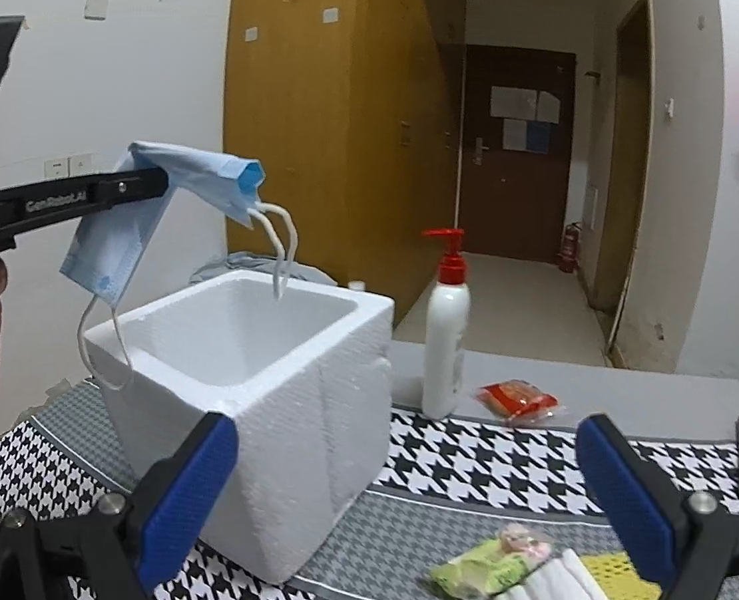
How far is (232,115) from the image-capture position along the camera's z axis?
151.2cm

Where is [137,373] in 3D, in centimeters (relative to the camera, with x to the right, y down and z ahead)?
(-13.5, 4.2, 20.6)

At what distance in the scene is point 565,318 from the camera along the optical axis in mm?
2474

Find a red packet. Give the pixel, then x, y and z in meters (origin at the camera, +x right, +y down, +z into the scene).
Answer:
(518, 400), at (0.160, 0.109, 0.410)

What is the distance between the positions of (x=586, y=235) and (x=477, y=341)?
5.470 feet

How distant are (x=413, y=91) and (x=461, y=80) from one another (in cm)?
159.6

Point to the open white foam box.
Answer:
(259, 365)

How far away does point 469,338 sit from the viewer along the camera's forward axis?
2.239 meters

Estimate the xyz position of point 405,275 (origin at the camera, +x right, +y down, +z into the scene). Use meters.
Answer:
(0.214, -0.144, 2.414)

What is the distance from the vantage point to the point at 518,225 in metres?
3.641

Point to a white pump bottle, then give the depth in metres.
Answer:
(447, 332), 0.386 metres

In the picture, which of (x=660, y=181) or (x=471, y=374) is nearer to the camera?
(x=471, y=374)

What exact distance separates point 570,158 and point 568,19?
4.541 feet

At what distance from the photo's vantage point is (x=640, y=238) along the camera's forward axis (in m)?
1.674

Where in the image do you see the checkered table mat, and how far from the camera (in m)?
(472, 465), 0.355 m

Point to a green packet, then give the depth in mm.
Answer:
(485, 568), 218 mm

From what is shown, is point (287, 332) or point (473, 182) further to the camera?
point (473, 182)

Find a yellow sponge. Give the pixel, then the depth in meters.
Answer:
(618, 581), 0.195 meters

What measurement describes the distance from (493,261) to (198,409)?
372.2 cm

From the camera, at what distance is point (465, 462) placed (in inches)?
14.14

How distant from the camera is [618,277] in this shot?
7.915 ft

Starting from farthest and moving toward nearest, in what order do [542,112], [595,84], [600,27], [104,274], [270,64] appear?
[542,112] → [595,84] → [600,27] → [270,64] → [104,274]

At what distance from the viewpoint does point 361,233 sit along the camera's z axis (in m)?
1.659
